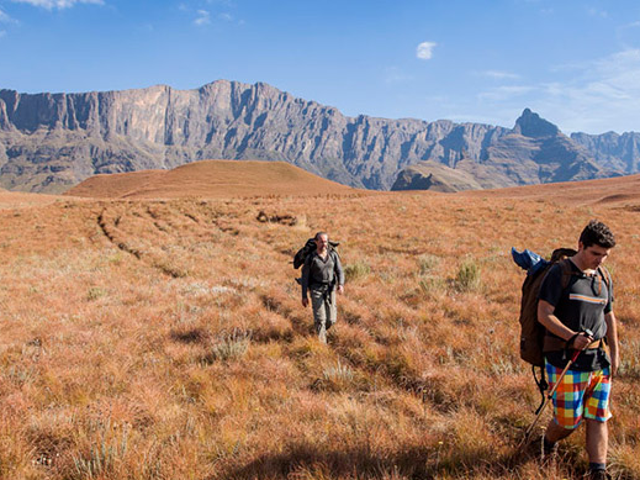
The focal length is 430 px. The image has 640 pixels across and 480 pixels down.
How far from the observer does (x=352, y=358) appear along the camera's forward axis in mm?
7587

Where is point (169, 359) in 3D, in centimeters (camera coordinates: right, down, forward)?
(-251, 201, 780)

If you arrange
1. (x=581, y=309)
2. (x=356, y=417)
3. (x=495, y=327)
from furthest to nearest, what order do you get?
(x=495, y=327) → (x=356, y=417) → (x=581, y=309)

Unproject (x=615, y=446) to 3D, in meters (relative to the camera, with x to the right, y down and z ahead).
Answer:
(3.07, 2.11, 4.39)

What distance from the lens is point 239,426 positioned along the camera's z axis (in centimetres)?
538

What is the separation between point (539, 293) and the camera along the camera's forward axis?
13.2ft

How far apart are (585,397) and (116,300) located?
11.5m

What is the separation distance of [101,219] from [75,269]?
18.4 meters

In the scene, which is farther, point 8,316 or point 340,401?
point 8,316

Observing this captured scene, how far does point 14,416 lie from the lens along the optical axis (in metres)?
5.81

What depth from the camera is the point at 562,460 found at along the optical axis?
433 centimetres

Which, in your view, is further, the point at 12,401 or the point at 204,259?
the point at 204,259

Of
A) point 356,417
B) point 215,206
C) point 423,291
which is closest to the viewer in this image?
point 356,417

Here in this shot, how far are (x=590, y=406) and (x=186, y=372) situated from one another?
563cm

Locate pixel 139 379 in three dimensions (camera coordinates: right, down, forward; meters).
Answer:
(-2.64, 2.05, 6.89)

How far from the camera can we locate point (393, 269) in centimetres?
1386

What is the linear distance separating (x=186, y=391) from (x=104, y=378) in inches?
57.8

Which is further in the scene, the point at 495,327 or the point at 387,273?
the point at 387,273

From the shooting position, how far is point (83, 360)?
7.80 metres

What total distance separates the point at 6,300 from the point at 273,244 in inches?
401

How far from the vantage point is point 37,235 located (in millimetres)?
26552

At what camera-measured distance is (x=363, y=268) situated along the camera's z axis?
1381cm

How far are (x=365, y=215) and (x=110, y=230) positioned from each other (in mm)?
16205
